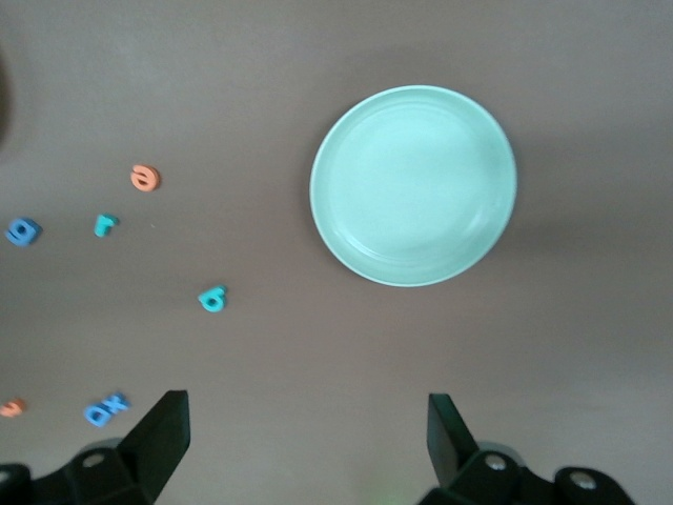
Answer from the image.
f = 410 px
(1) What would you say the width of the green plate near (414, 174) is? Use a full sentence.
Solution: The width across the green plate near (414, 174) works out to 19.8 cm.
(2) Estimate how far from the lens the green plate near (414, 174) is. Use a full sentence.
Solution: The depth of the green plate near (414, 174) is 40.9 cm.
